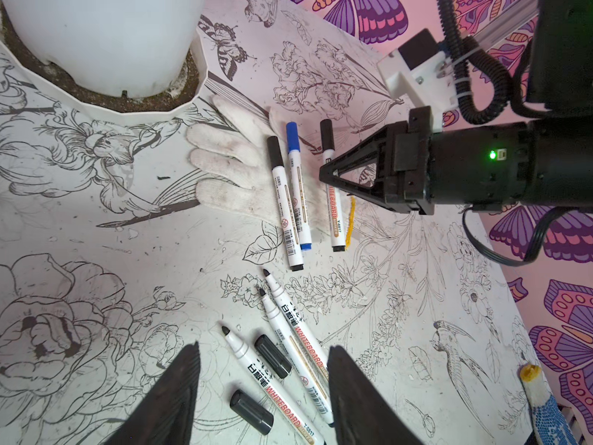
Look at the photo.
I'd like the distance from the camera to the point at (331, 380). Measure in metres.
0.099 metres
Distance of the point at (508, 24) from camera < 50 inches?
Yes
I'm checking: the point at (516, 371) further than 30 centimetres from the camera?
Yes
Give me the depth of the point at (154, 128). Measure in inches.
8.4 inches
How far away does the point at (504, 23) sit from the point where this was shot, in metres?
0.591 metres
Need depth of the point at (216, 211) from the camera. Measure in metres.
0.226 metres
